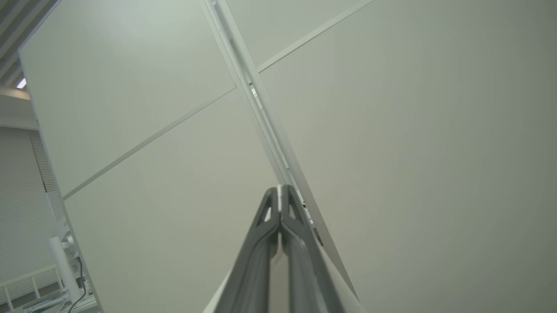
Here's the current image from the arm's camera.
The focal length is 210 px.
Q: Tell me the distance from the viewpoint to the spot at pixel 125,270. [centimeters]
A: 64.0 cm.
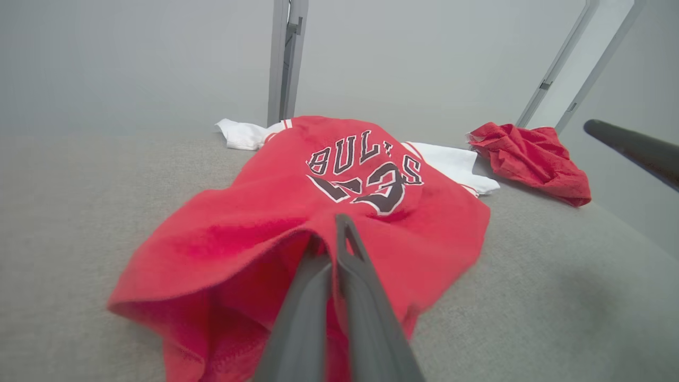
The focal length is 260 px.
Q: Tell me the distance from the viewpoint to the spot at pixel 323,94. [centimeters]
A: 64.0 cm.
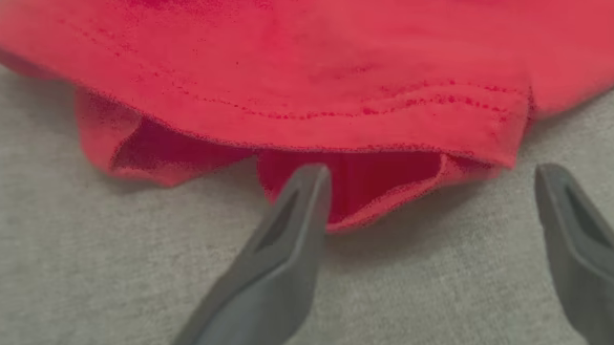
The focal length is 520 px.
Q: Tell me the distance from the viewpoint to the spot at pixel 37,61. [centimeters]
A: 14.3 cm.
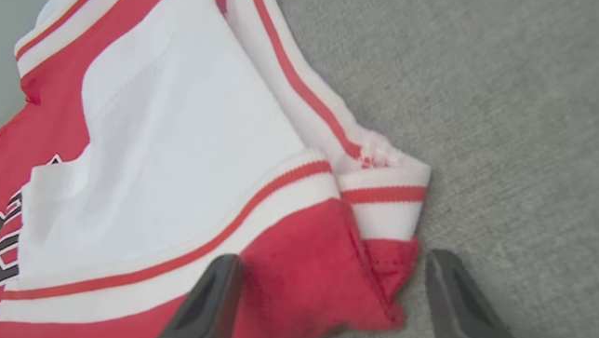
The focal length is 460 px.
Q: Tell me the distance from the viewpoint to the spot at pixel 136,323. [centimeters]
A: 13.2 cm.
